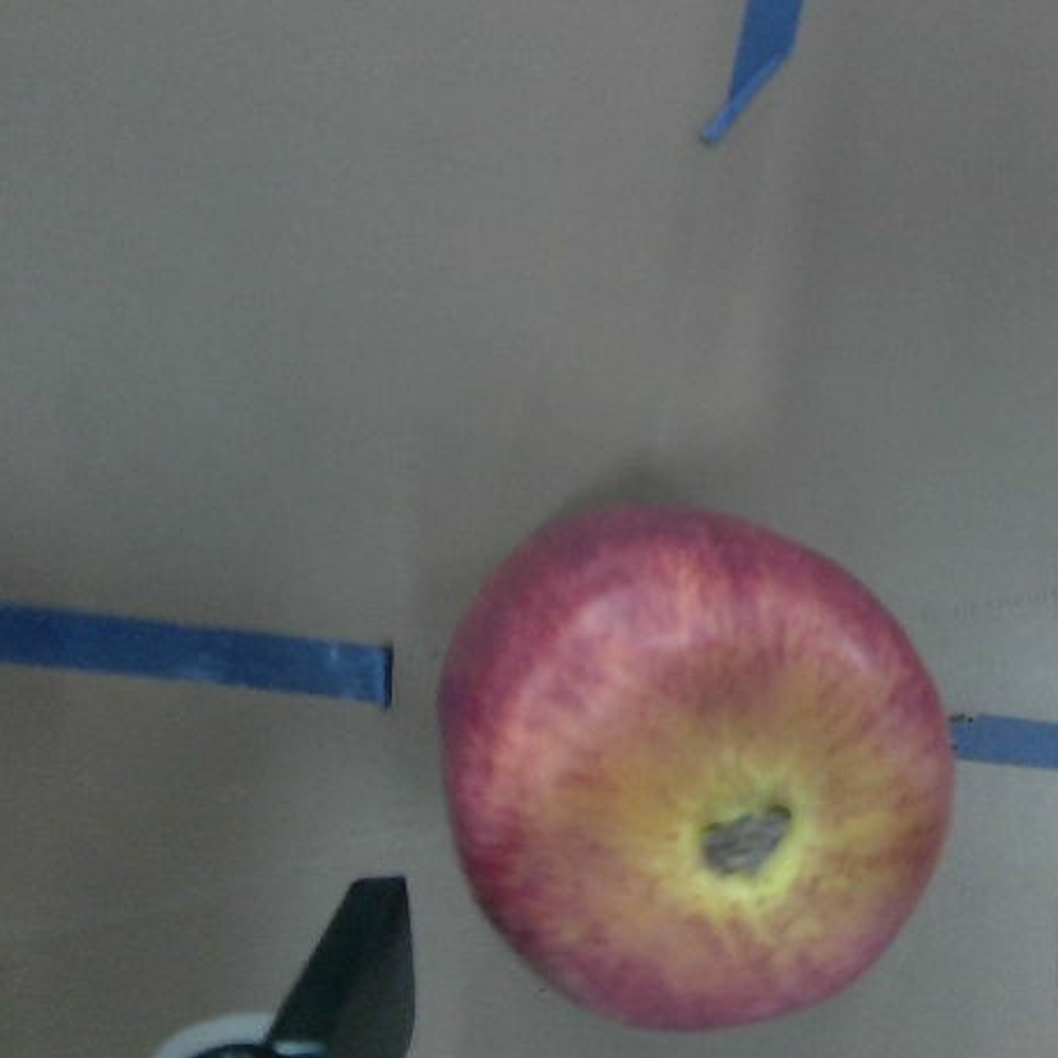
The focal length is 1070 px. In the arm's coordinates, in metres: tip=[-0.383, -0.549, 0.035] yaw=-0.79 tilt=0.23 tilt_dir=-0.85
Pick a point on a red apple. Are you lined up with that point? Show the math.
Red apple: at (694, 729)
Where the gripper would land: (730, 897)
Gap right in the picture: about -0.008 m
Gap up in the picture: about 0.030 m
Picture right, in the arm's axes = (cos(yaw), sin(yaw)) = (cos(-0.79), sin(-0.79)) = (0.704, -0.710)
Picture up, in the arm's axes = (-sin(yaw), cos(yaw)) = (0.710, 0.704)
Move = gap right * picture right + gap up * picture up = -0.008 * (0.704, -0.710) + 0.030 * (0.710, 0.704) = (0.016, 0.027) m
Target = tip + move = (-0.383, -0.549) + (0.016, 0.027) = (-0.367, -0.522) m
Distance to move = sqrt(0.016^2 + 0.027^2) = 0.031 m
Lined up (within 0.02 m)? 0.031 >= 0.02, so no
